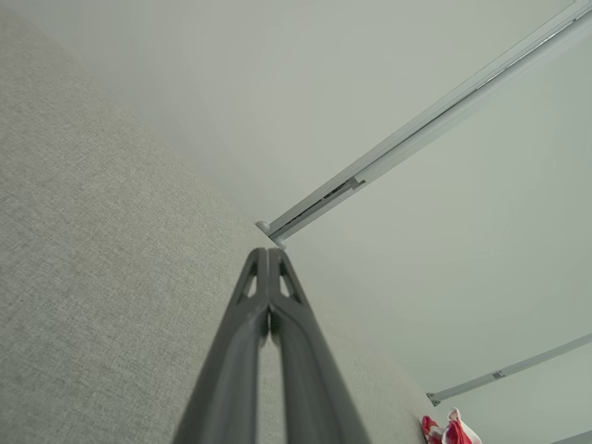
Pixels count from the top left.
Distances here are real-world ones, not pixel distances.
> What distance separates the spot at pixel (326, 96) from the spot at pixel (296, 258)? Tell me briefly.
Somewhere around 43.3 cm.
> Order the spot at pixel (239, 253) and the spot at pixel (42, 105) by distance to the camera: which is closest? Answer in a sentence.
The spot at pixel (42, 105) is nearer the lens.
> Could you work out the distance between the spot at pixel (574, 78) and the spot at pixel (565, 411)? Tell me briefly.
Roughly 115.4 cm.
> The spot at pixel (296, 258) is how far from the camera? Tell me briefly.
86.9 cm from the camera.
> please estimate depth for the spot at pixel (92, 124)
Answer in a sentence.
The camera is 26.7 cm from the spot at pixel (92, 124).
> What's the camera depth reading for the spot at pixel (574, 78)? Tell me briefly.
Estimated at 66.6 cm.
